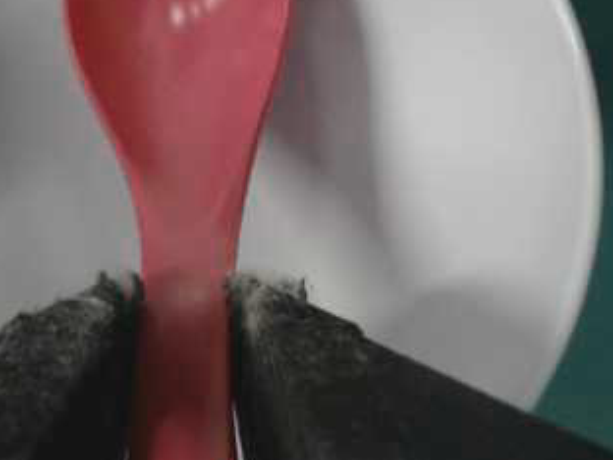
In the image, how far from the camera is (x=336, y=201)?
220mm

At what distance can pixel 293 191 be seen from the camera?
0.223 m

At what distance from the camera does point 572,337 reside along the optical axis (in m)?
0.233

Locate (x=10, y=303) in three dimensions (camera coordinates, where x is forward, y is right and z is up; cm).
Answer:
(22.8, -5.3, -1.3)

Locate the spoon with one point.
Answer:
[177, 22]

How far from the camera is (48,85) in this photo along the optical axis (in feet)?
0.739

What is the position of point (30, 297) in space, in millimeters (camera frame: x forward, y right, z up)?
(229, -50, -12)

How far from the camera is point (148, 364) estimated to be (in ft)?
0.514

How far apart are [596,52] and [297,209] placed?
0.060m

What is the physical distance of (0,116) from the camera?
0.225m

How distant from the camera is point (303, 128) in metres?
0.220

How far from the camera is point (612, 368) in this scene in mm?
232
